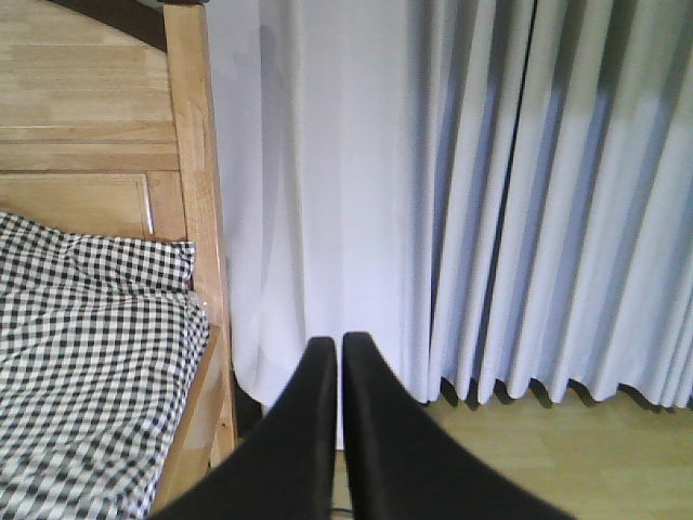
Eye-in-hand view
* **direct distance the bed at x=99, y=359–the point at x=461, y=121:** 85.3 cm
* **the bed at x=99, y=359 depth from viewpoint:** 82.0 cm
* **range to the point at x=493, y=289:** 134.8 cm
